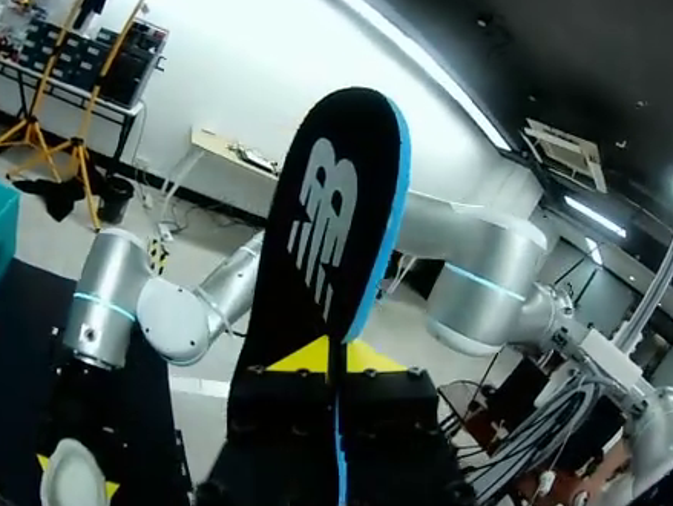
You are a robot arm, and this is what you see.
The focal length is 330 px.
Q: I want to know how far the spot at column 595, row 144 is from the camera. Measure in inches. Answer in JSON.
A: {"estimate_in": 90.8}
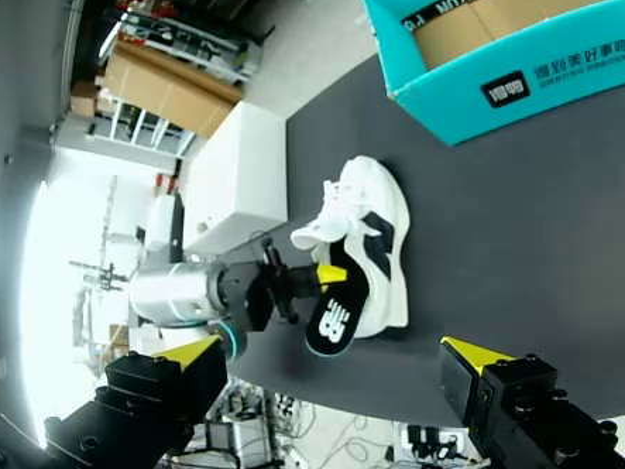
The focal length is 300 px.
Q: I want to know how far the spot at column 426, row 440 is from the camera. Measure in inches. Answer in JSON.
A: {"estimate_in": 35.2}
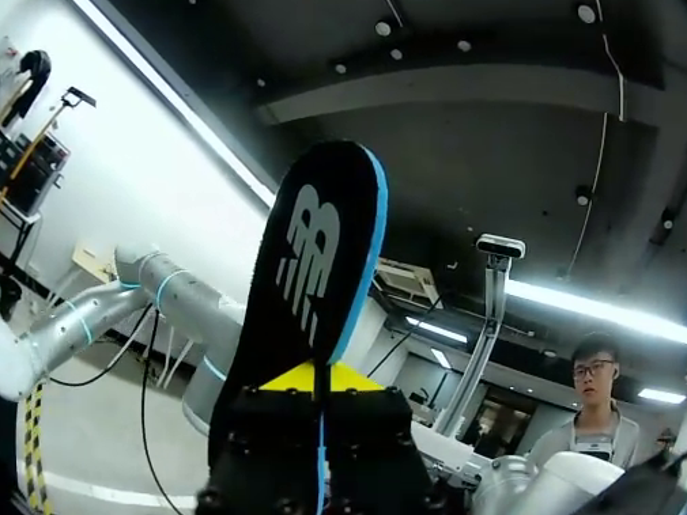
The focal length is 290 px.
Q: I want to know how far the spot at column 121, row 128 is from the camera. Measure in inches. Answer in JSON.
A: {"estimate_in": 79.3}
